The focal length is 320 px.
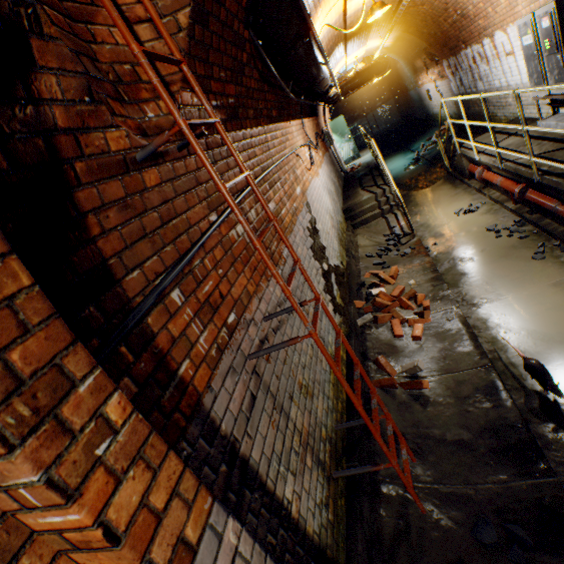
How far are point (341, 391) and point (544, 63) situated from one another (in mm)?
6445

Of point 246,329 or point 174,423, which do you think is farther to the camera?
point 246,329

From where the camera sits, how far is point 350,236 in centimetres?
759

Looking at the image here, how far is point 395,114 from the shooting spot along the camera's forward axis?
20.5 metres

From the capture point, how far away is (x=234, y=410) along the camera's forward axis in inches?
67.5

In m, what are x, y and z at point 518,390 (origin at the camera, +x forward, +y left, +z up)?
(3.18, -2.41, -1.10)

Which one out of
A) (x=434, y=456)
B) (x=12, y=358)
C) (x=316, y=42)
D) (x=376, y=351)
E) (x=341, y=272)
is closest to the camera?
(x=12, y=358)

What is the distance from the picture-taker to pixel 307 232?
4.44 m

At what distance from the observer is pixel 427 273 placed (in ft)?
18.4

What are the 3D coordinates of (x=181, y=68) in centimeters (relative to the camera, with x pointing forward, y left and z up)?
(173, 53, 112)

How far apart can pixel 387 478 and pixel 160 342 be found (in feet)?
7.81

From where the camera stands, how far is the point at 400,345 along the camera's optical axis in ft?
13.9

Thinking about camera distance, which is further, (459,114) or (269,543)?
(459,114)

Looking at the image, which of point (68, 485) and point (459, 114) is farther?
point (459, 114)

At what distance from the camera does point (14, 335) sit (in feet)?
2.35

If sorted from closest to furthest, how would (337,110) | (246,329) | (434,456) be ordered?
(246,329) < (434,456) < (337,110)

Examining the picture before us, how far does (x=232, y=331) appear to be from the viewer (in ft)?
6.48

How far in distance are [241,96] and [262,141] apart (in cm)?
73

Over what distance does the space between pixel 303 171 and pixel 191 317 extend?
4.79 meters

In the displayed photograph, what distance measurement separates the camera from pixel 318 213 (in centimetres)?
575

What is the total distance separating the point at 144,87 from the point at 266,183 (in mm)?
1887

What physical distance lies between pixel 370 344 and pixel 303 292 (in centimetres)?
148

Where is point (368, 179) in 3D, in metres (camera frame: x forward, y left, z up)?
(10.53, -2.84, 3.34)
